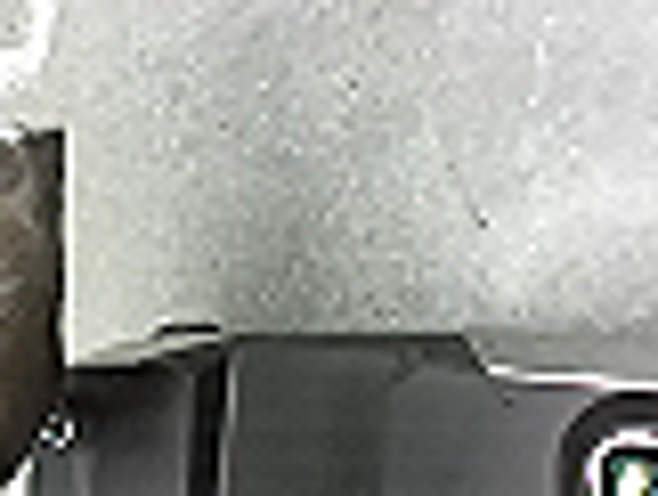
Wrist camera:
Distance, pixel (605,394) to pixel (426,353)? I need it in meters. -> I'd say 0.151m.
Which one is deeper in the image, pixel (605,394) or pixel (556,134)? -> Looks like pixel (556,134).
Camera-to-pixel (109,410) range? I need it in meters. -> Its depth is about 0.685m.
